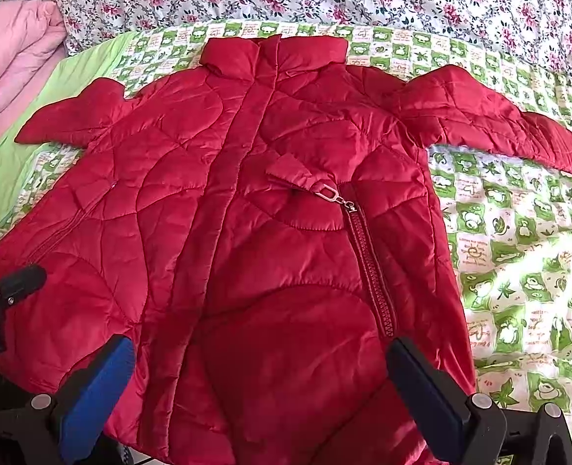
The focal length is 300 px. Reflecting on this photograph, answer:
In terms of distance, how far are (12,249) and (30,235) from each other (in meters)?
0.03

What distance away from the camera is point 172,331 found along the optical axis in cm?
24.2

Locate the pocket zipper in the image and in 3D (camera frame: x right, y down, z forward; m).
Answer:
(370,252), at (0.070, 0.016, 0.242)

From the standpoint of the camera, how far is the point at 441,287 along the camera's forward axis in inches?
7.82

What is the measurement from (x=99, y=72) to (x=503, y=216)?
869mm

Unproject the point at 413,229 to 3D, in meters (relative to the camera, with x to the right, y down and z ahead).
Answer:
(0.109, -0.004, 0.242)

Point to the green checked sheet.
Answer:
(537, 256)

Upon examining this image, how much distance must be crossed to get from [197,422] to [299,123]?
0.34 metres

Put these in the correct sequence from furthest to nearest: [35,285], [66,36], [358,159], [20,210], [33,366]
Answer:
[66,36]
[20,210]
[358,159]
[33,366]
[35,285]

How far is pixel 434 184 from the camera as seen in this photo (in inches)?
12.53

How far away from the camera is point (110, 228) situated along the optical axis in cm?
30.4

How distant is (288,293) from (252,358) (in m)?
0.06

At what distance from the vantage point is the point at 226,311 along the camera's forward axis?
0.24 meters

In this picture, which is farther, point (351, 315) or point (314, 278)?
point (314, 278)

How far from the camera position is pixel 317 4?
0.50 meters

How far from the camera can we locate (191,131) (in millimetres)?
374

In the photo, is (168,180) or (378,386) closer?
(378,386)

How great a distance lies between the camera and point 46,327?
20.6cm

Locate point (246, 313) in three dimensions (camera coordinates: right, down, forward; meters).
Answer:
(-0.031, 0.063, 0.227)
